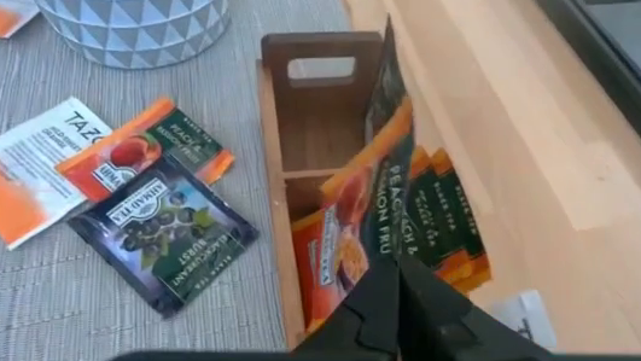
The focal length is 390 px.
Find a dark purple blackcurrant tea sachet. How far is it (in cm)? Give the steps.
Location: (164, 230)
Edges: (119, 272), (205, 186)
Apparent size = √((205 - 119)² + (272 - 186)²) = 122 px
True size ≈ 6.5 cm
Depth = focal length · true size / apparent size = 390 · 6.5 / 122 = 20.8 cm
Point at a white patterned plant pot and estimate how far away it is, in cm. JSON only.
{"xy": [132, 34], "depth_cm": 25.3}
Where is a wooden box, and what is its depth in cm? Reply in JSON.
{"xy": [312, 108], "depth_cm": 24.9}
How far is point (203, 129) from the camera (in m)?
0.25
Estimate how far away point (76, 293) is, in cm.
19.5
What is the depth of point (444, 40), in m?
0.33
